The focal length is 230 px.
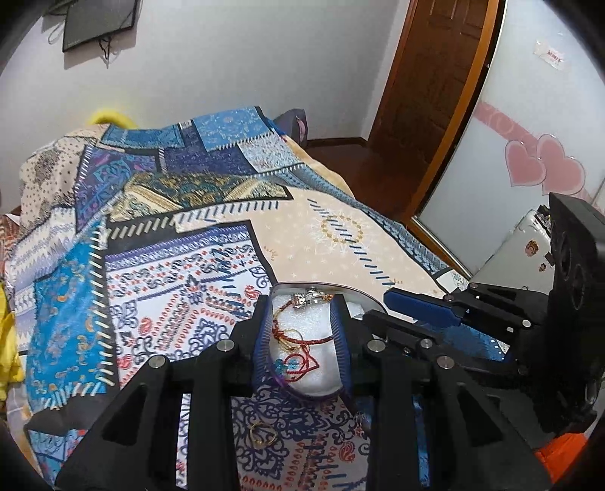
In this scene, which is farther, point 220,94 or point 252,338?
point 220,94

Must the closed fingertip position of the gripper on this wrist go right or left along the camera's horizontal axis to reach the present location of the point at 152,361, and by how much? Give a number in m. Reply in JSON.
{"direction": "left", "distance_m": 0.054}

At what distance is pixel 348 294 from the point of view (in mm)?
193

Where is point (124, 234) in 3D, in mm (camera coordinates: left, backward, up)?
(191, -194, 10)

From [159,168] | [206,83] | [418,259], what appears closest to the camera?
[418,259]

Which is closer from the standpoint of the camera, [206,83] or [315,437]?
[315,437]

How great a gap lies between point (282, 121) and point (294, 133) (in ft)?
0.398

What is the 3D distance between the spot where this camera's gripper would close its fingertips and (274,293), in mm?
59

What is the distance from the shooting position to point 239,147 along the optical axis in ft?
1.812

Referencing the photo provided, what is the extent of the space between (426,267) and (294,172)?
1.201 ft

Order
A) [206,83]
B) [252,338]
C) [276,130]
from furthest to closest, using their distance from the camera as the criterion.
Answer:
[206,83] > [276,130] > [252,338]

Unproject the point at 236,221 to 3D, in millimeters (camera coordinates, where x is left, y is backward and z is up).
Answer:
(75, -254, 24)

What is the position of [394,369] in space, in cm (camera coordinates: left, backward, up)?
(-3.0, -6.4, -4.2)

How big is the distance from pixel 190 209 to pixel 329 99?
171.7 cm

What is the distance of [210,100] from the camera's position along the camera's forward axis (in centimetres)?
107.5

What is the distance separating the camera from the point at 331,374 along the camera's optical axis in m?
0.144

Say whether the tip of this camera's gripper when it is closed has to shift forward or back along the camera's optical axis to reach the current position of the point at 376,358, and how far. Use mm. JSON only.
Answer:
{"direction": "back", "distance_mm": 59}

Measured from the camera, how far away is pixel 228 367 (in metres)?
0.070

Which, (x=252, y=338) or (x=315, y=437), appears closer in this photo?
(x=252, y=338)

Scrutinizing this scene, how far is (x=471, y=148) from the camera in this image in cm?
80.7

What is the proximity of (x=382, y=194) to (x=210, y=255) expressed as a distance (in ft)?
5.091

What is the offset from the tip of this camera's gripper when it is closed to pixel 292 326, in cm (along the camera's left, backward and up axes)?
(0.8, -4.4, -3.1)

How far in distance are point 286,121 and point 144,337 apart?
140.1cm

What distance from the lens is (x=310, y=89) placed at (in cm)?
138.4

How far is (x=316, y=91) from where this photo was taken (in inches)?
56.22

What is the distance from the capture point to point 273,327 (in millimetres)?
171

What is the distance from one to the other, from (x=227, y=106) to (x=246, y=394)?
1478 mm
